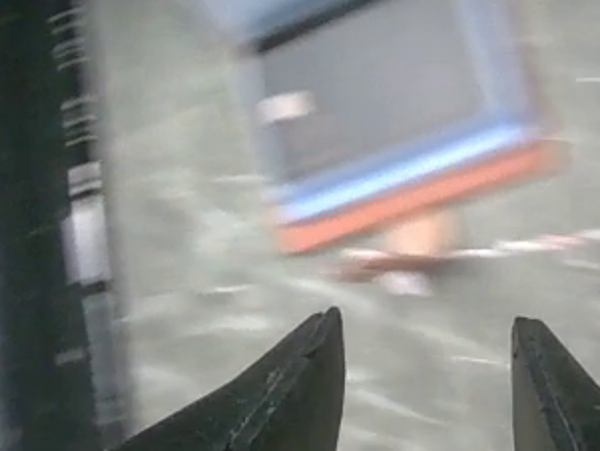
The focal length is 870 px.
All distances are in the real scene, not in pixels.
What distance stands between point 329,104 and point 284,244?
2.13 inches

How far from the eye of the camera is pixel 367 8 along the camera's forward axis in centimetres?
30.5

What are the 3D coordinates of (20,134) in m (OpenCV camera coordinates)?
(-0.115, -0.038, 0.392)

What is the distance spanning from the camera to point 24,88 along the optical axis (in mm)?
390

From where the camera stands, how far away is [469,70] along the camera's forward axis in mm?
285

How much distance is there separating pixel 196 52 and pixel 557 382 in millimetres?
265

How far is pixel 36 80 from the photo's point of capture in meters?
0.387

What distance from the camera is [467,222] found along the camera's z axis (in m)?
0.287

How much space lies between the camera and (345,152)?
1.020ft

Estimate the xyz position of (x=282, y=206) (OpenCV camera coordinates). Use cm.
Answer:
(-0.5, -0.7, 32.6)

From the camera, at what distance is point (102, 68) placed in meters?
0.371

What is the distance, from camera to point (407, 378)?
300 mm

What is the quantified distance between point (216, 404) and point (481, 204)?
0.637 feet

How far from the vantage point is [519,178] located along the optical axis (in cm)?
27.6

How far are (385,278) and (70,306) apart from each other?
146mm

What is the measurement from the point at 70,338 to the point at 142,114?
98 mm

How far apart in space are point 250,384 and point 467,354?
0.188m

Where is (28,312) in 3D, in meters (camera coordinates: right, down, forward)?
(-0.112, 0.037, 0.392)
